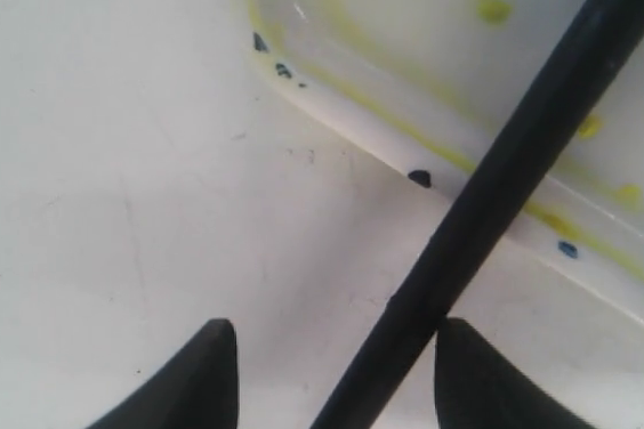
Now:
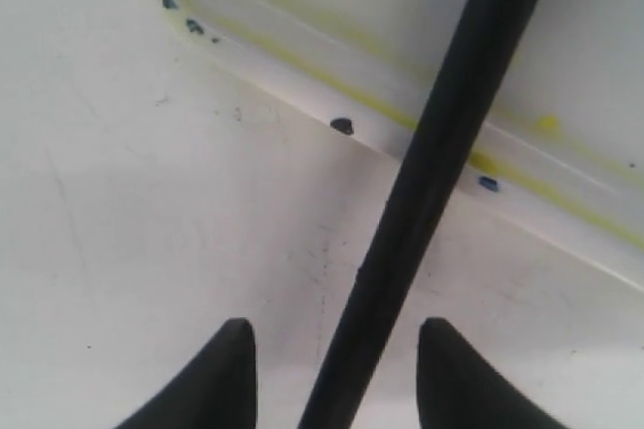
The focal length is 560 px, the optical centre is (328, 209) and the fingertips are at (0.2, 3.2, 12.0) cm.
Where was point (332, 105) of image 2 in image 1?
[412, 157]
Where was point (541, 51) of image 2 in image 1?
[628, 120]
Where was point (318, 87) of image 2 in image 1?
[398, 138]
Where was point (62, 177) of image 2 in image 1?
[131, 198]
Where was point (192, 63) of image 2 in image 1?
[272, 103]
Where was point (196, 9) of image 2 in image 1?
[287, 54]
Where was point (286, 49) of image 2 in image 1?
[370, 99]
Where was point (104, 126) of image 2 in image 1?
[178, 155]
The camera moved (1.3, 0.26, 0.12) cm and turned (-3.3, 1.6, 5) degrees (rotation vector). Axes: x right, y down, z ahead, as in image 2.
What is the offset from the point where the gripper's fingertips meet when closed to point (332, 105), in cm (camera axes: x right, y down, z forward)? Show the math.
Match in image 1: (412, 157)
Lens distortion: small
Without the rotation = (412, 157) rotated by (3.3, -1.6, -5) degrees = (390, 118)
Disparity in x = 390 - 332 = 58 px
Pixels from centre = 390 - 328 = 62 px
Depth = (focal length * move right - pixels from centre * move ahead) / disparity = (560 * 1.3 - 62 * 0.12) / 58 = (728 - 7.44) / 58 = 720.56 / 58 = 12.4 cm
Right of the camera = (x - centre x) * depth / focal length = (332 - 328) * 12.4 / 560 = 0.1 cm
Down from the camera = (y - centre y) * depth / focal length = (105 - 209) * 12.4 / 560 = -2.3 cm
From the fingertips = (right, down, depth) - fingertips = (0.1, -2.3, 12.4) - (0.2, 3.2, 12.0) = (-0.1, -5.5, 0.4) cm
If I closed now, would that point be between the fingertips? no
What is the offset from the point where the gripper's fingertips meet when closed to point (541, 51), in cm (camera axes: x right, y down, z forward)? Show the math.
Match in image 1: (628, 120)
Lens distortion: small
Without the rotation = (628, 120) rotated by (3.3, -1.6, -5) degrees = (601, 63)
Disparity in x = 601 - 541 = 60 px
Pixels from centre = 601 - 328 = 273 px
Depth = (focal length * move right - pixels from centre * move ahead) / disparity = (560 * 1.3 - 273 * 0.12) / 60 = (728 - 32.76) / 60 = 695.24 / 60 = 11.6 cm
Right of the camera = (x - centre x) * depth / focal length = (541 - 328) * 11.6 / 560 = 4.4 cm
Down from the camera = (y - centre y) * depth / focal length = (51 - 209) * 11.6 / 560 = -3.3 cm
From the fingertips = (right, down, depth) - fingertips = (4.4, -3.3, 11.6) - (0.2, 3.2, 12.0) = (4.2, -6.5, -0.4) cm
If I closed now, would that point be between the fingertips? no
